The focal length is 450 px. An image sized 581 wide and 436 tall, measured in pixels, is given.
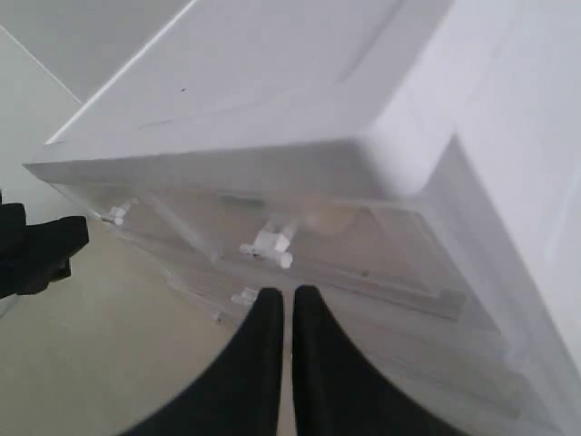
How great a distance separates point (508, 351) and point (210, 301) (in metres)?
0.312

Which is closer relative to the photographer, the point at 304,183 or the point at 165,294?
the point at 304,183

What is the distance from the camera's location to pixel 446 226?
0.115 m

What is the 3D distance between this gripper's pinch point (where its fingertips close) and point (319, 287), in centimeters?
8.3

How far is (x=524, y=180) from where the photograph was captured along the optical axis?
13.1 centimetres

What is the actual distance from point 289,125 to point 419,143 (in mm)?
32

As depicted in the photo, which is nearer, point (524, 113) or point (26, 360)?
point (524, 113)

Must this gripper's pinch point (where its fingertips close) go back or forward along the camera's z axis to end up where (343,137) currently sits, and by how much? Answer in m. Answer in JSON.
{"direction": "back", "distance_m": 0.028}

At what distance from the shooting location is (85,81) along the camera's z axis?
2.530 ft

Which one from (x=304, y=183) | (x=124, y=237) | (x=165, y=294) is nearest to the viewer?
(x=304, y=183)

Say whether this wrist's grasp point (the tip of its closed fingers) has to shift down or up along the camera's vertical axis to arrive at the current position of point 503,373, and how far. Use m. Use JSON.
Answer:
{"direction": "down", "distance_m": 0.029}

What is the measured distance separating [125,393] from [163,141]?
397 millimetres

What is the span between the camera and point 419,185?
0.095 m

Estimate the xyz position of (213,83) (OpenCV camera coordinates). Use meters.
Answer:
(-0.032, -0.049, 0.190)

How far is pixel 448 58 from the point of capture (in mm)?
104

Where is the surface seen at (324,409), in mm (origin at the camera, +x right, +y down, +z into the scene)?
(5, 30, 65)

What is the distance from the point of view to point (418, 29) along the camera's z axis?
10.7cm

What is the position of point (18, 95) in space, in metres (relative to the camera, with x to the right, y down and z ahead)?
(-0.483, -0.184, 0.806)

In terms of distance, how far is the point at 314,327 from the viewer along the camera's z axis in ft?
0.305

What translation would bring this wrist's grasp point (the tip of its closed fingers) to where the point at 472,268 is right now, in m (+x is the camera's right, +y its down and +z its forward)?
(0.051, -0.013, 0.004)

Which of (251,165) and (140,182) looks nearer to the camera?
(251,165)

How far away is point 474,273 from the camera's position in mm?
125

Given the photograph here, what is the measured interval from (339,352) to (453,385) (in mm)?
136

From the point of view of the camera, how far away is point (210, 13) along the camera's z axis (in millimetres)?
340

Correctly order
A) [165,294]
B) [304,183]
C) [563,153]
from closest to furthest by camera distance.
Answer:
[304,183] < [563,153] < [165,294]

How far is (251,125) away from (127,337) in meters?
0.497
